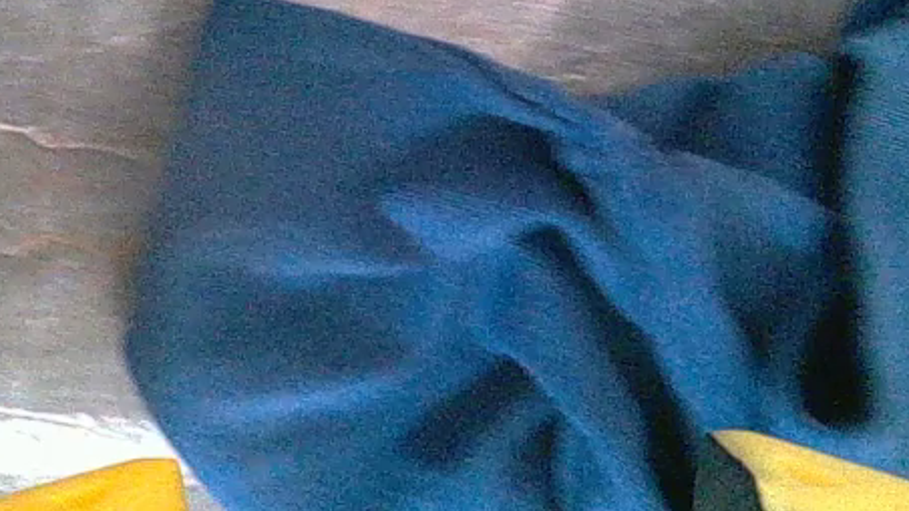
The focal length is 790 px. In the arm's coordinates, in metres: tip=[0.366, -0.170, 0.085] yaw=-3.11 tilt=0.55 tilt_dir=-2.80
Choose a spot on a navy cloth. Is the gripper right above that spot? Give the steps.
Navy cloth: pixel (459, 302)
Where the gripper would land: (288, 311)
Gap right in the image ≈ 0.029 m
Gap up in the image ≈ -0.002 m
Image right, in the arm's axes = (cos(yaw), sin(yaw)) = (cos(-3.11), sin(-3.11)) = (-1.000, -0.032)
Image up, in the arm's axes = (-sin(yaw), cos(yaw)) = (0.032, -1.000)
Move = gap right × image right + gap up × image up = 0.029 × (-1.000, -0.032) + (-0.002) × (0.032, -1.000) = (-0.029, 0.001) m
Goal = tip + move = (0.366, -0.170) + (-0.029, 0.001) = (0.337, -0.169) m
Length of the move = √((-0.029)² + 0.001²) = 0.029 m
Lined up (within 0.02 m)? 0.029 ≥ 0.02, so no
